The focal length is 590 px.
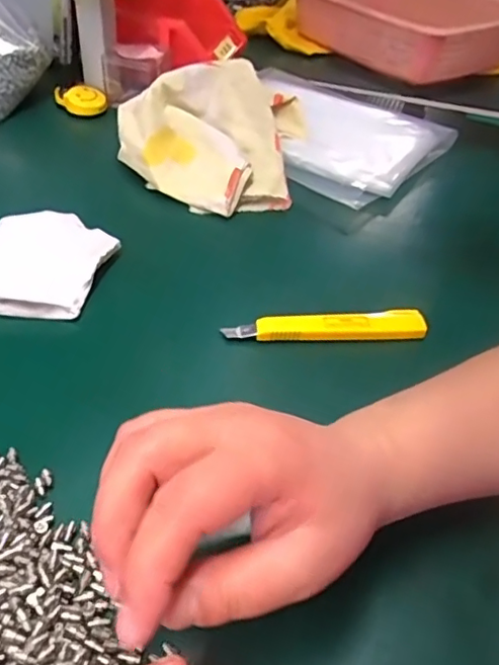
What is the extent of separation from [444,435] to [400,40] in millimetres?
565

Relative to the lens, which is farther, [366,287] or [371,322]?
[366,287]

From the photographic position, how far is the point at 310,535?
215 mm

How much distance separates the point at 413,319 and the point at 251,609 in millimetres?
249

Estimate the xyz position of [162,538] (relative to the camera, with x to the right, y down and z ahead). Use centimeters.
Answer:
(-2.7, 6.5, 18.6)

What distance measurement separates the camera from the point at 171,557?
0.185 metres

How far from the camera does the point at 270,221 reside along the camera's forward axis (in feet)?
1.656

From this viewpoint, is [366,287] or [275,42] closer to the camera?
[366,287]

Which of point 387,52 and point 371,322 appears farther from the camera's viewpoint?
point 387,52

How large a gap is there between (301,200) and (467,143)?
0.700 ft

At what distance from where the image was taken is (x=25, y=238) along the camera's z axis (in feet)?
1.405

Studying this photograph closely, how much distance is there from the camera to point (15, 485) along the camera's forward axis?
30.4 centimetres

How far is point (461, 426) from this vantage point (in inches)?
11.01

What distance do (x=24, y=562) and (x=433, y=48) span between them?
0.669 metres

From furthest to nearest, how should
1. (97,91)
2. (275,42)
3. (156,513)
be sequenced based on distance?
(275,42), (97,91), (156,513)

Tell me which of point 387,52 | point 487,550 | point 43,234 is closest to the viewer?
point 487,550

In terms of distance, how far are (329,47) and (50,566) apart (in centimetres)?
73.0

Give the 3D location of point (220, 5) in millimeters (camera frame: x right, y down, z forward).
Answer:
(-35, -388, 685)

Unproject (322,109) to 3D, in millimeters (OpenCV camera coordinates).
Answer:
(76, -233, 610)

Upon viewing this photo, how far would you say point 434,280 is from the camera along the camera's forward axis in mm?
477

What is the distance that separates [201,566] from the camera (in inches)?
8.06

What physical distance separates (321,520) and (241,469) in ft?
0.132

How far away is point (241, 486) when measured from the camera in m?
0.198
